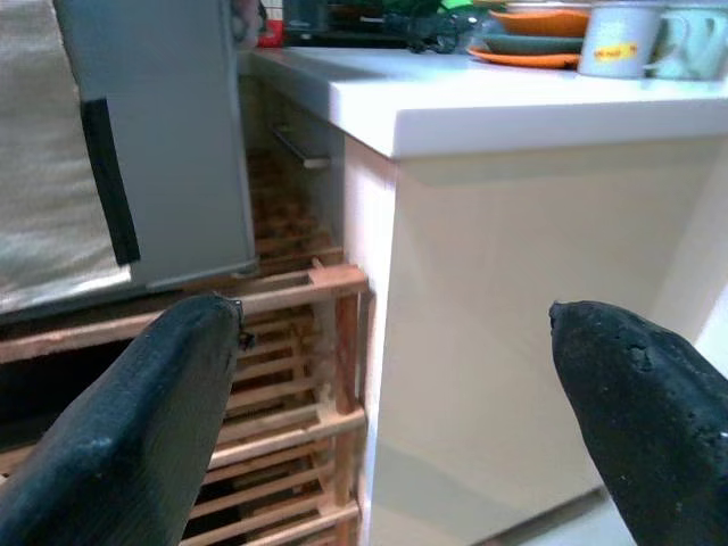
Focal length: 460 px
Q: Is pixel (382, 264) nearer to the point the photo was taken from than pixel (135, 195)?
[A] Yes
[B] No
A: [B] No
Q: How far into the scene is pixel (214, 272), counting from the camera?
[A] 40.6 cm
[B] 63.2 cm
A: [A] 40.6 cm
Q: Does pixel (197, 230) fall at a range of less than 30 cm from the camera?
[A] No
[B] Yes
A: [A] No
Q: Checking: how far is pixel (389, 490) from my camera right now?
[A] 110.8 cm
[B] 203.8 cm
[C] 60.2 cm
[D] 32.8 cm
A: [C] 60.2 cm
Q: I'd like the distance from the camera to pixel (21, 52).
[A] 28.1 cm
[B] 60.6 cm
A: [A] 28.1 cm
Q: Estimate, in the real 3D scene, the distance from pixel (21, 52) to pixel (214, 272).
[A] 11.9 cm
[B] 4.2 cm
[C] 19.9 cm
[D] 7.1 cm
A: [C] 19.9 cm
